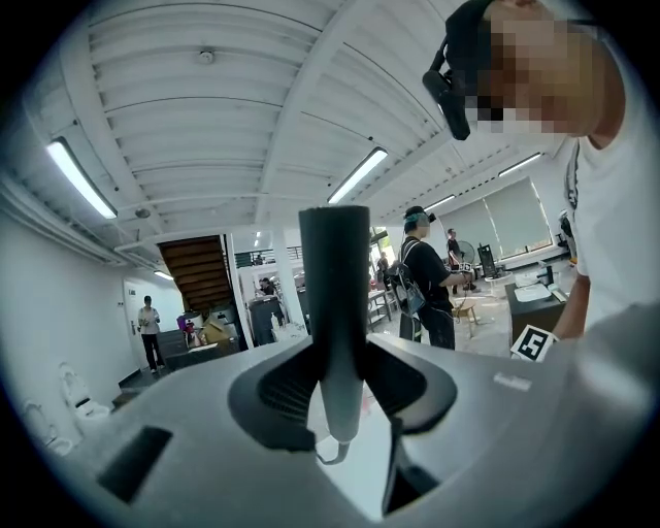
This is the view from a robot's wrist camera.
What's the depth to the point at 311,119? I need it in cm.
120.2 cm

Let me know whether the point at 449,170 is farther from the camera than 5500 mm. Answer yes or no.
No

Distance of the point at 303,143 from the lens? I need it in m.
1.497 m

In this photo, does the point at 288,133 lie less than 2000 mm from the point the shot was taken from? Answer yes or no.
Yes

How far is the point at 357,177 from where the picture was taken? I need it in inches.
74.2 in

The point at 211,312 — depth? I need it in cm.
268.1 cm

